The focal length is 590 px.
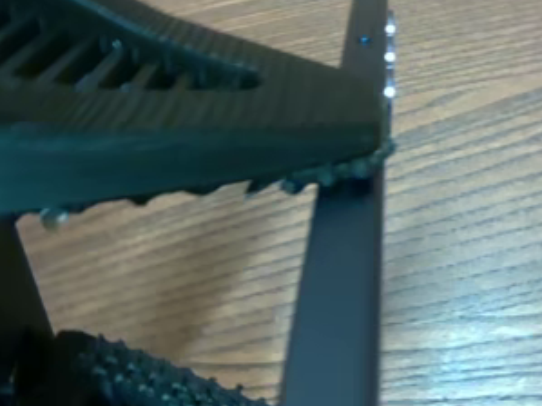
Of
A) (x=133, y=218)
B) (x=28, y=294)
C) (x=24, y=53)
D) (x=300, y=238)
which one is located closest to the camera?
(x=24, y=53)

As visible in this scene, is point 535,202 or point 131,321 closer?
point 535,202

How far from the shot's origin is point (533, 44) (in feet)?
1.01

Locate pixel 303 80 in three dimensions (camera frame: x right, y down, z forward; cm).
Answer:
(0.4, -1.4, 7.0)

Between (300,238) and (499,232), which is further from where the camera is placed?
(300,238)

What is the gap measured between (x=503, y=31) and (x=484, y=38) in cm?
1.1

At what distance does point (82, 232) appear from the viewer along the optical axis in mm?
322

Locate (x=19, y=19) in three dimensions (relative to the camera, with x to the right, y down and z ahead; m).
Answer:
(-0.033, -0.024, 0.082)

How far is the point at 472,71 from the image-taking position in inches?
12.15

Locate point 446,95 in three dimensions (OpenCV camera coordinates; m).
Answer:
(0.093, -0.056, 0.306)

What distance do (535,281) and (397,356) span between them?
0.07m

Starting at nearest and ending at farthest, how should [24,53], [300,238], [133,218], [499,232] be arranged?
[24,53] → [499,232] → [300,238] → [133,218]

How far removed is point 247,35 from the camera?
35.6 cm

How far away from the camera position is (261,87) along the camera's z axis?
2.63 inches

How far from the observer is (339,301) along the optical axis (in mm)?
50

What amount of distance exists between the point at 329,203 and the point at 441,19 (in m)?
0.30

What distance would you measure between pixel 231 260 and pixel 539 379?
0.15 meters

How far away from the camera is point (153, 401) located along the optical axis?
5.13 inches

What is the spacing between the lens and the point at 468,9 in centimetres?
32.6

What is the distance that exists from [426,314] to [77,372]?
0.17m

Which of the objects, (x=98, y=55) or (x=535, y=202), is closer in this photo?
(x=98, y=55)

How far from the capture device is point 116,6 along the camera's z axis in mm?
80

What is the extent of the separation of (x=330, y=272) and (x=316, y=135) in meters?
0.02
